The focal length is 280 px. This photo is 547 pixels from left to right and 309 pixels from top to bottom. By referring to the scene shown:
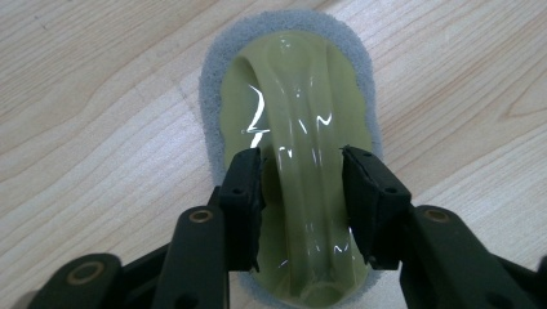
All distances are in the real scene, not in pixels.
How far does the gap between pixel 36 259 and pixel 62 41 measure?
0.11 metres

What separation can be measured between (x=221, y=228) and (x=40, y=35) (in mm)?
151

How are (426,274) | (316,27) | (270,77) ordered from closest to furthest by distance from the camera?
(426,274) < (270,77) < (316,27)

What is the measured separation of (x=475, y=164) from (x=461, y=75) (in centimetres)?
4.7

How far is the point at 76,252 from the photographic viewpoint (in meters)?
0.15

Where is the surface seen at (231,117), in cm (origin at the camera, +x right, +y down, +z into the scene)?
(-1.6, -1.4, 10.4)

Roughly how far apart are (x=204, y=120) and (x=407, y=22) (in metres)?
0.12

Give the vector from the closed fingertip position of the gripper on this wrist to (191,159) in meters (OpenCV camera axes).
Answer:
(-0.052, -0.005, 0.031)

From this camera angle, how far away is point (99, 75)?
5.57 inches

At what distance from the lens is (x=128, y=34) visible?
0.14 m

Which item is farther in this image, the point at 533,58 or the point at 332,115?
the point at 533,58

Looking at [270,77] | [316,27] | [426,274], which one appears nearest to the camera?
[426,274]

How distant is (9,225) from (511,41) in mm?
278

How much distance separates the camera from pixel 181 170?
5.70 inches

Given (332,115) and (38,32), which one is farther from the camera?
(38,32)

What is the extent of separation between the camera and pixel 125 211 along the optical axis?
14.5 centimetres

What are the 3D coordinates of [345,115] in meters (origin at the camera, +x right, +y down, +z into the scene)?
(0.025, -0.014, 0.099)

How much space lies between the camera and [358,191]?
0.08 metres

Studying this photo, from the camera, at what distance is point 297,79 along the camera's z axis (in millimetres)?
90

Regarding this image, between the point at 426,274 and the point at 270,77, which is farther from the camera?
the point at 270,77

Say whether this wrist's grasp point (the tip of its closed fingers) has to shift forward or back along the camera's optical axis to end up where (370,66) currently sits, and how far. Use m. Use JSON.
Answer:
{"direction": "forward", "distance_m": 0.030}

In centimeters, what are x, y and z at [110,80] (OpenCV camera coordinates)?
(-8.3, -3.8, 14.2)

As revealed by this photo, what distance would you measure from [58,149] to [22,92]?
34 mm

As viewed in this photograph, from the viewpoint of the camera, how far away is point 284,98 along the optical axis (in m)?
0.09

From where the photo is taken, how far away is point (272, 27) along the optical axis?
0.445 feet

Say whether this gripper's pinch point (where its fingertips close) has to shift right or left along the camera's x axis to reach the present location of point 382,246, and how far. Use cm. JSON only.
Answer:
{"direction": "right", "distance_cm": 2.1}

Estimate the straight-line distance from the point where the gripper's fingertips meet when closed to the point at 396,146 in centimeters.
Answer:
6.5
